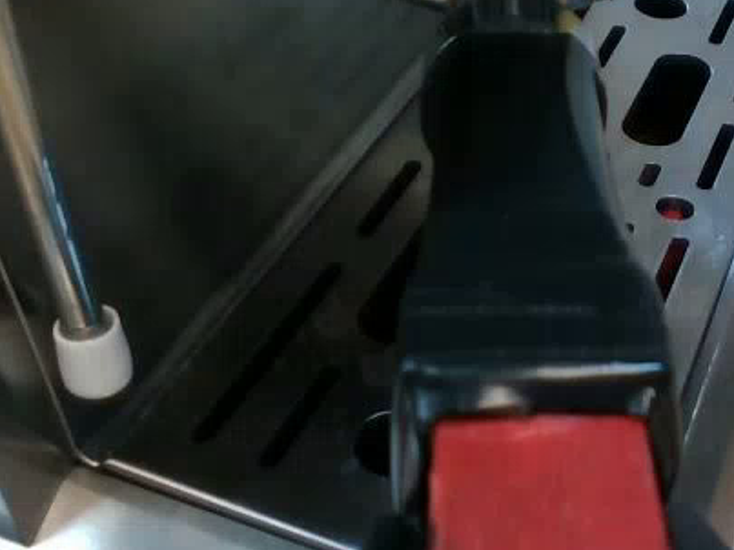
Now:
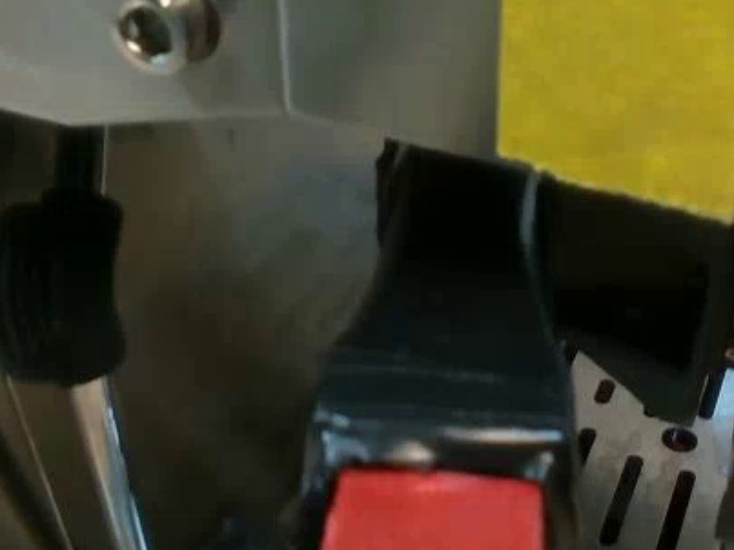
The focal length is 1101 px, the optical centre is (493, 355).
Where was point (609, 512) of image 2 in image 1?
hidden
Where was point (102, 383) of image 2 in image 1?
[3, 24]
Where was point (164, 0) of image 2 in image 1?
out of view
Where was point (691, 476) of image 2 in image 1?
[685, 252]
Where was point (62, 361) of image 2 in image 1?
out of view
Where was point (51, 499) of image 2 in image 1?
out of view
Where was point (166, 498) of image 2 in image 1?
[101, 205]
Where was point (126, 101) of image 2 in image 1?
out of view
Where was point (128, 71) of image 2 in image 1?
out of view
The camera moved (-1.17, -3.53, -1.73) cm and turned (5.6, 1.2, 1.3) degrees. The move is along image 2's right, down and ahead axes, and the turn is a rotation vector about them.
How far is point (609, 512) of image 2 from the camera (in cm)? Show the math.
Same point in image 1: hidden, so can't triangulate
Depth ≈ 30.9 cm
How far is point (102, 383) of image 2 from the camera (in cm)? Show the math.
Same point in image 1: (3, 24)
Lens distortion: small
With the camera's turn undone = (3, 24) rotated by (-5.6, -1.2, -1.3) degrees = (-19, 147)
Shift in y = 147 − 383 = -236 px
Pixels from centre = 147 − 355 = -208 px
Depth = (focal length × move down − pixels from centre × move ahead) ÷ shift = (1101 × (-3.53) − (-208) × (-1.73)) ÷ (-236) = (-3886.53 − 359.84) ÷ (-236) = -4246.37 ÷ (-236) = 18.0 cm
